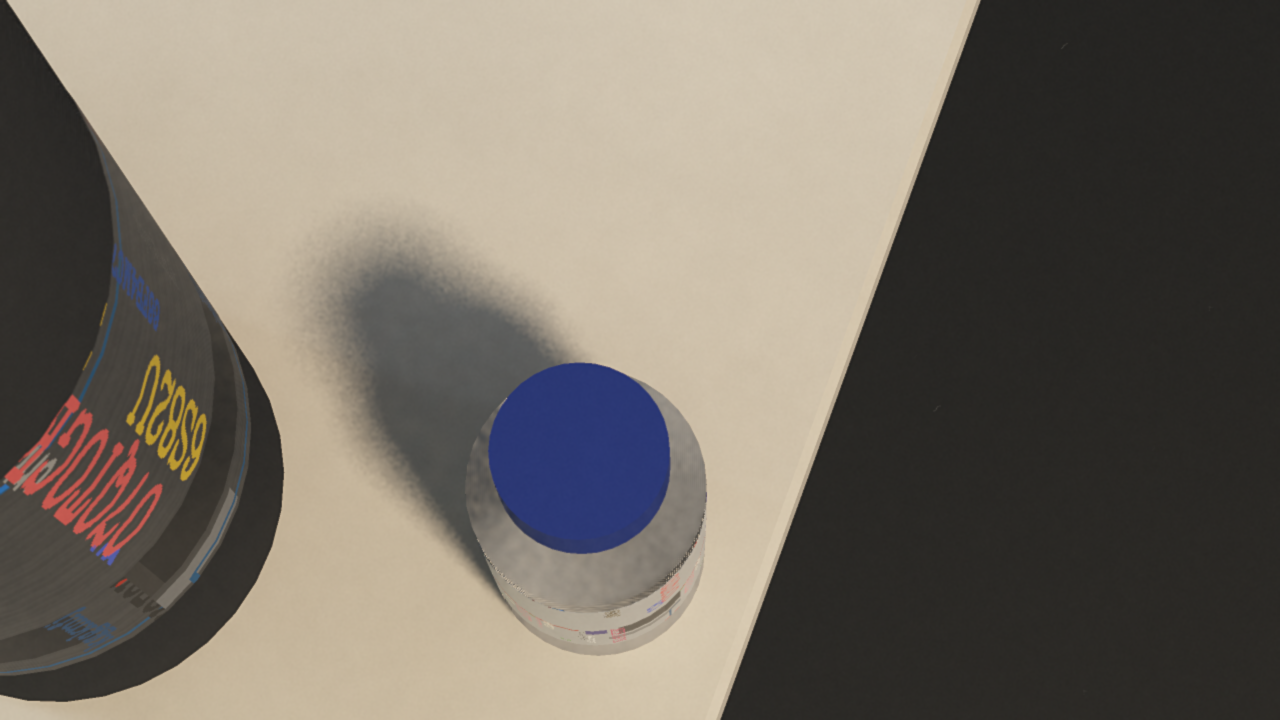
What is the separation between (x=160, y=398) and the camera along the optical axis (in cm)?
39.4

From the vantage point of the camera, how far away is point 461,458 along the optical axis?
1.663 feet

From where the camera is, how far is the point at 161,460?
406mm

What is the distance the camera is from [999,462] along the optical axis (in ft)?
4.34

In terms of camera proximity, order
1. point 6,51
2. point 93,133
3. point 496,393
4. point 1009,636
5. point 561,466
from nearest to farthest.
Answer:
point 6,51 < point 93,133 < point 561,466 < point 496,393 < point 1009,636

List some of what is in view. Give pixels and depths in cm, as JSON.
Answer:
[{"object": "bottle", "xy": [590, 508], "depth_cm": 41.1}]

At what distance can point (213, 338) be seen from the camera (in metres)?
0.44

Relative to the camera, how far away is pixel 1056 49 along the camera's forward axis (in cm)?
138.3

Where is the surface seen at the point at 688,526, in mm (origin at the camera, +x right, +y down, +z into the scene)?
(8, 29, 435)

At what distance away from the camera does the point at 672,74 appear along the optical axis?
52.7 cm

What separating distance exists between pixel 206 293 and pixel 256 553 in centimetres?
5.9

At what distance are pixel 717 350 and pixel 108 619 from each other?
0.457 feet

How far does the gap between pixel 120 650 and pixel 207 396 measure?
0.210 ft

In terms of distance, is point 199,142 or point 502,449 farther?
point 199,142

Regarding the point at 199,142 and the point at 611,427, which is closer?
the point at 611,427

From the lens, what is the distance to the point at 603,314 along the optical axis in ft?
1.69

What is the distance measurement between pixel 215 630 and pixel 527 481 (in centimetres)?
11.2

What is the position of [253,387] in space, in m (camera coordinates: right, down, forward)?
(-0.075, 0.005, 0.484)
